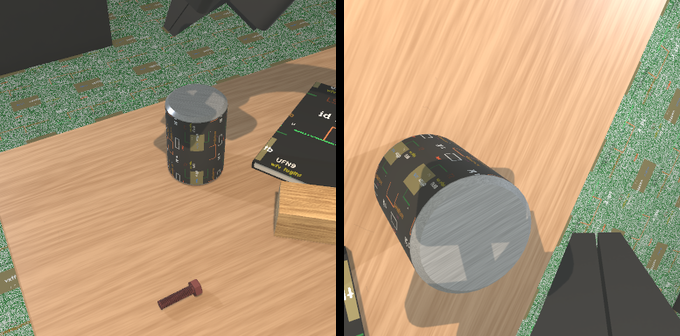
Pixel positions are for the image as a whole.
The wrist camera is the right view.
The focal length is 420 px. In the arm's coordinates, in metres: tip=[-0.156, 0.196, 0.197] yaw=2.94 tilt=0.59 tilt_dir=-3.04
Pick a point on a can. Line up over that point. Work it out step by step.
Can: at (452, 214)
Spot straight below the gripper: (405, 109)
Offset right in the picture ≈ -0.008 m, after correcting for the viewing angle (in raw pixels, the point is right of the landing spot)
Offset up in the picture ≈ -0.037 m
Picture right, in the arm's axes = (cos(yaw), sin(yaw)) = (cos(2.94), sin(2.94)) = (-0.980, 0.200)
Picture up, in the arm's axes = (-sin(yaw), cos(yaw)) = (-0.200, -0.980)
Move = offset right * picture right + offset up * picture up = -0.008 * (-0.980, 0.200) + (-0.037) * (-0.200, -0.980) = (0.015, 0.035) m
Target = tip + move = (-0.156, 0.196) + (0.015, 0.035) = (-0.141, 0.231) m
Distance to move = sqrt(0.015^2 + 0.035^2) = 0.038 m
Lined up before moving (within 0.02 m)? 0.038 >= 0.02, so no
